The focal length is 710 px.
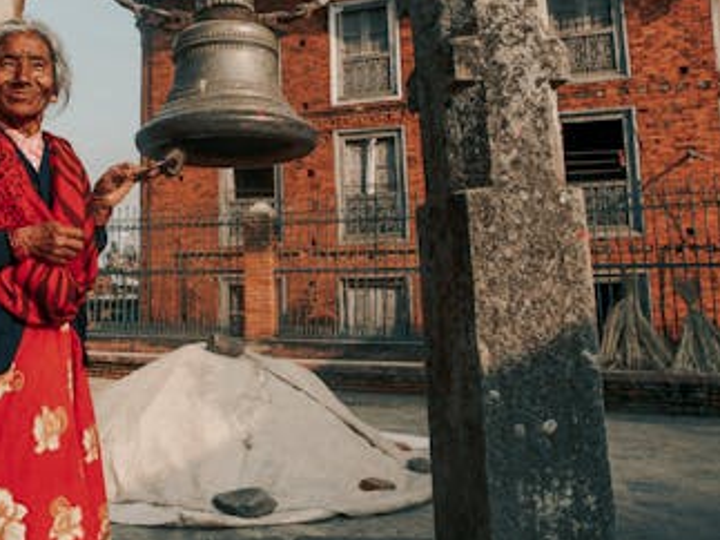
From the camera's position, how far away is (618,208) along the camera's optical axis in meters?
13.1

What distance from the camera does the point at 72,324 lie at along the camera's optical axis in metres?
2.27

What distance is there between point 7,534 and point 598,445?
1998 millimetres

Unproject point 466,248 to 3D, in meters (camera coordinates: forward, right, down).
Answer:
(2.74, 0.35, -0.09)

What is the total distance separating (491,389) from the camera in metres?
2.72

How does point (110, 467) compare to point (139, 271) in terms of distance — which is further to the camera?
point (139, 271)

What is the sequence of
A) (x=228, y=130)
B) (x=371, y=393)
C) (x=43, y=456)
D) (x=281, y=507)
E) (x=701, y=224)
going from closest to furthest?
1. (x=43, y=456)
2. (x=228, y=130)
3. (x=281, y=507)
4. (x=371, y=393)
5. (x=701, y=224)

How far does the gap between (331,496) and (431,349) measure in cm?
197

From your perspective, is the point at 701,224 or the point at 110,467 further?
the point at 701,224

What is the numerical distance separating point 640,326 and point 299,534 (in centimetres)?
769

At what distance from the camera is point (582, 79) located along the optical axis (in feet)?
45.4

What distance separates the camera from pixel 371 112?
14086 mm

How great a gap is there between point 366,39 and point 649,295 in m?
6.95

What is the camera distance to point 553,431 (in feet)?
9.07

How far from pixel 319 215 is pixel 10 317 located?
11.6 meters

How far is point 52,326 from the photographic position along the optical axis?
2025 millimetres

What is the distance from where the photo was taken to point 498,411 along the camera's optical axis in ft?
8.90

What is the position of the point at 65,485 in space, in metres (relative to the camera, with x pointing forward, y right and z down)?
(2.00, -0.86, 0.63)

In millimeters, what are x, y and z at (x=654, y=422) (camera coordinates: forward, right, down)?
(9033, 3032, 1603)

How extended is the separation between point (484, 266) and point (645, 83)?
12398 mm

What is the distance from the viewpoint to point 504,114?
279 centimetres

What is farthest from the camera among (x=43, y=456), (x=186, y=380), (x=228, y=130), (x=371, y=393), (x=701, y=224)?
(x=701, y=224)

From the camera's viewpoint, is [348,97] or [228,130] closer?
[228,130]
